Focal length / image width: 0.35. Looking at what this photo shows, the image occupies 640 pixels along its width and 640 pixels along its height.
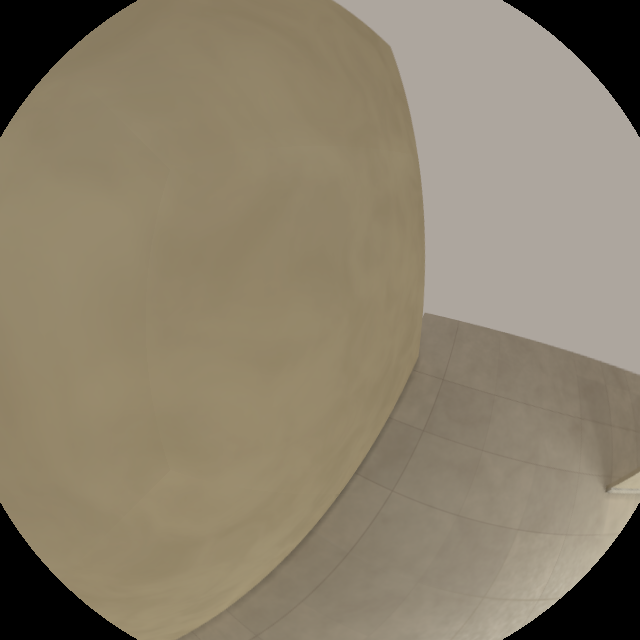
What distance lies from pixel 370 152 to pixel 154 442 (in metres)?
1.052

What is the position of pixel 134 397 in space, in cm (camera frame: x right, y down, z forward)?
(-30.7, 12.8, 26.1)

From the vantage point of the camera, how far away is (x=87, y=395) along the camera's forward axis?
0.190m

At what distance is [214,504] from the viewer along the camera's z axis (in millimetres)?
425

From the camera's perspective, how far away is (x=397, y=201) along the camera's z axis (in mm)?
919

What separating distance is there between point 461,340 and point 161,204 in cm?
282.6

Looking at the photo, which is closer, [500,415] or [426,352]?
[500,415]

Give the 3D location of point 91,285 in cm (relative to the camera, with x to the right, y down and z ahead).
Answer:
(-31.3, -4.7, 18.5)

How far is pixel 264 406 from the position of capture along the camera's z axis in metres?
0.524

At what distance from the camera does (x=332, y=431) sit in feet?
2.948

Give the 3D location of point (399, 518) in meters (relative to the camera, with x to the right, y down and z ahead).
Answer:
(0.588, 1.468, 1.099)

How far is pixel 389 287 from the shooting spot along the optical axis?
1028 millimetres

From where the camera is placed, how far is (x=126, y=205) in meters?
0.197

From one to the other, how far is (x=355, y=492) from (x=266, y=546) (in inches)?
34.38

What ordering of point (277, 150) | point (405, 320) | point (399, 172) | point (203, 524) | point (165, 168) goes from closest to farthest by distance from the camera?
point (165, 168), point (277, 150), point (203, 524), point (399, 172), point (405, 320)

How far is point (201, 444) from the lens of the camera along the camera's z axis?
384 mm

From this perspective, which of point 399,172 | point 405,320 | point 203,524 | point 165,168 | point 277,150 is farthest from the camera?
point 405,320

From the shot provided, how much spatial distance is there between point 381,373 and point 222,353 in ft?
3.421

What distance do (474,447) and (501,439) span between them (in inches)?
11.37

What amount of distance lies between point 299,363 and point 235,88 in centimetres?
68.2

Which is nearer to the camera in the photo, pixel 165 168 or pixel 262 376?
pixel 165 168

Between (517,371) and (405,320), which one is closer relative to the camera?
(405,320)

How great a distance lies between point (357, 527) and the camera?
1120mm
